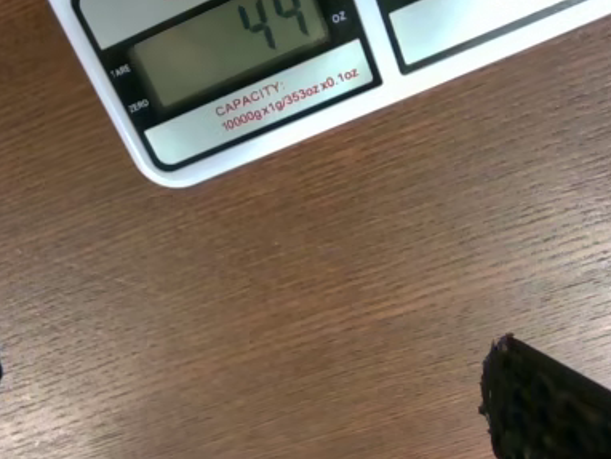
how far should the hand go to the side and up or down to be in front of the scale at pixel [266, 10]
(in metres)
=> right 0.005 m; up 0.052 m
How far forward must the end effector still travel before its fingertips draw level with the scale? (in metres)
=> about 0.072 m
